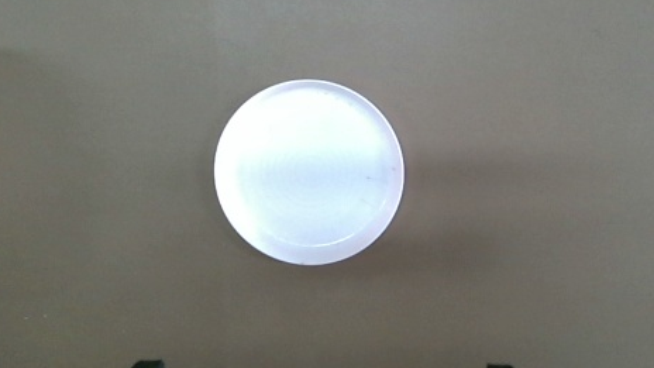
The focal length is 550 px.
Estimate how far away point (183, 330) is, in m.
0.58
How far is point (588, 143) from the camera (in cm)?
55.1
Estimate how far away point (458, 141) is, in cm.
54.8
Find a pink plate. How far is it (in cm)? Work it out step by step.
Position in the image: (309, 172)
Edges: (214, 172), (403, 172)
Size in pixels = 403 − 214 = 189 px
Real size ≈ 18.5 cm
Depth = focal length × real size / size in pixels = 550 × 18.5 / 189 = 53.8 cm
